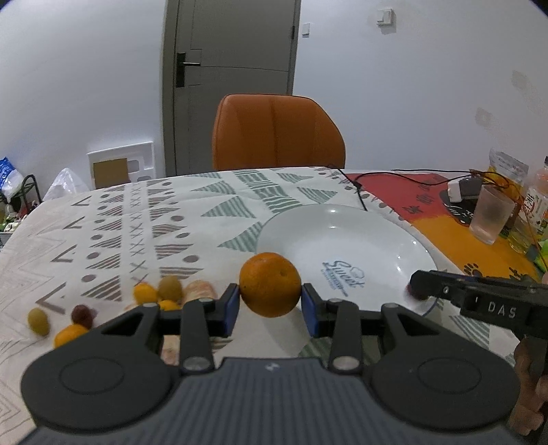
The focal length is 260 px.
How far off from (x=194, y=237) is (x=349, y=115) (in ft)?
3.82

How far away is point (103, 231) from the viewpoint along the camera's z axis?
31.2 centimetres

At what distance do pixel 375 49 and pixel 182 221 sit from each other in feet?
3.76

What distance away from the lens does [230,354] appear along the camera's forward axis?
7.47 inches

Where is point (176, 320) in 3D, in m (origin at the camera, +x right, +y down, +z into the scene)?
(-0.037, 0.036, 0.090)

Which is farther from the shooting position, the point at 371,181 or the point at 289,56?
the point at 289,56

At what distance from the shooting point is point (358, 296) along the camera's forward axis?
0.25m

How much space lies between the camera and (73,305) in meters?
0.20

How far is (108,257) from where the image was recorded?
0.865 feet

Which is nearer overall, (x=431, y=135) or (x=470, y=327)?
(x=470, y=327)

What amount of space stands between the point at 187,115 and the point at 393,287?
158.4 cm

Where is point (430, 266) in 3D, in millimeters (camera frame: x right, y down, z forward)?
(183, 44, 251)

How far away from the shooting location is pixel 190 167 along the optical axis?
1.64 meters

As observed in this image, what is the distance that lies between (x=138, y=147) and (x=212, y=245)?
1453 millimetres

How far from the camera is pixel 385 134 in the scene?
1.00 metres

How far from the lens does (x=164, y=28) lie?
1.08 m

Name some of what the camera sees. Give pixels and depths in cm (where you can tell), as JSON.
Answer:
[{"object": "orange chair", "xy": [274, 131], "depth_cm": 80.2}, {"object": "glass", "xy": [490, 215]}, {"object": "white plate", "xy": [343, 232], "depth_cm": 32.9}]
